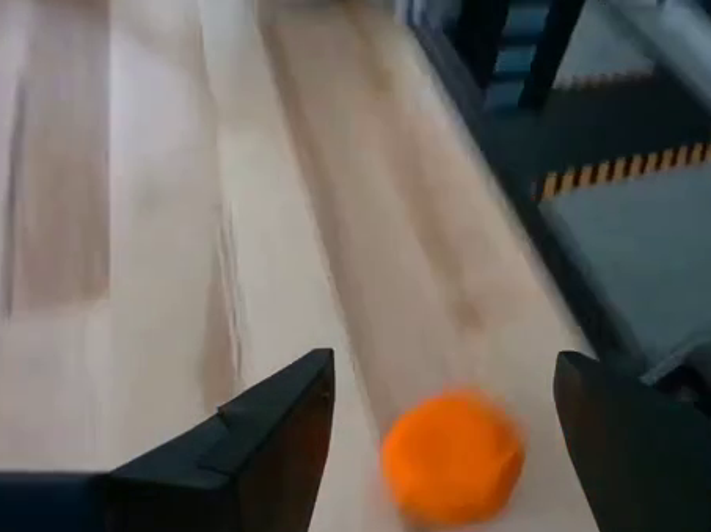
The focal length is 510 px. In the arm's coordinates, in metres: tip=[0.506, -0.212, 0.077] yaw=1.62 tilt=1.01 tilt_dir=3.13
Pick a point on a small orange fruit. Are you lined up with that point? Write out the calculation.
Small orange fruit: at (452, 454)
Where the gripper would land if lowered straight down: (424, 463)
Error right in the picture ~ 0.008 m
Error up in the picture ~ 0.004 m
Picture right, in the arm's axes = (cos(yaw), sin(yaw)) = (cos(1.62), sin(1.62)) = (-0.049, 0.999)
Picture up, in the arm's axes = (-sin(yaw), cos(yaw)) = (-0.999, -0.049)
Move = error right * picture right + error up * picture up = 0.008 * (-0.049, 0.999) + 0.004 * (-0.999, -0.049) = (-0.004, 0.008) m
New position = tip + move = (0.506, -0.212) + (-0.004, 0.008) = (0.502, -0.204) m
Distance to move = sqrt((-0.004)**2 + 0.008**2) = 0.009 m
Lined up (within 0.02 m)? 0.009 < 0.02, so yes
